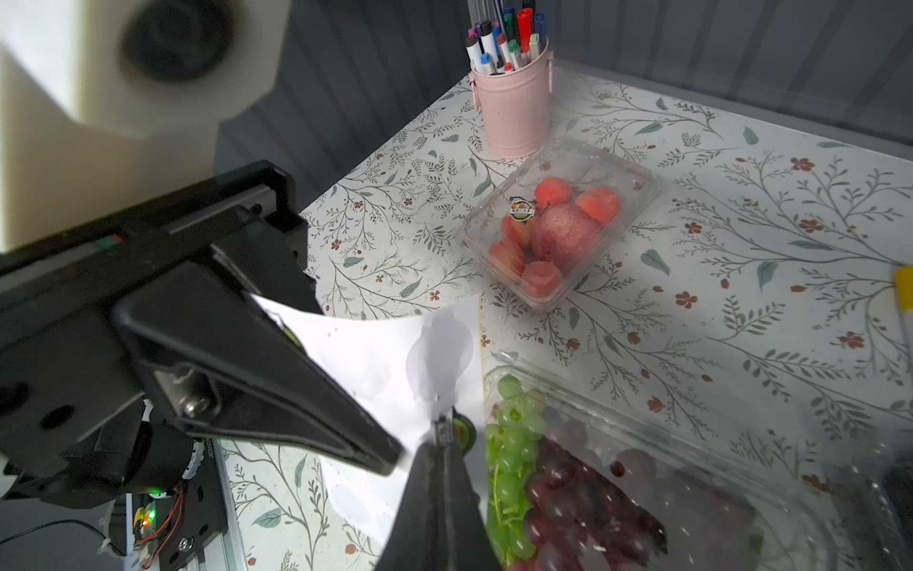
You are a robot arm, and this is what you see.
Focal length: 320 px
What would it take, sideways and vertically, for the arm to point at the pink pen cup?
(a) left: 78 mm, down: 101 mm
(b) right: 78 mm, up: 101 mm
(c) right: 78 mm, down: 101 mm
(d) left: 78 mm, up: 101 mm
b
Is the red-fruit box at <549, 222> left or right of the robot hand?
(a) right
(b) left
a
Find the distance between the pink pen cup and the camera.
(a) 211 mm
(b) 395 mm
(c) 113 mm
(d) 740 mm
b
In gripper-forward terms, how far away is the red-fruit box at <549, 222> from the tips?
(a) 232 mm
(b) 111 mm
a
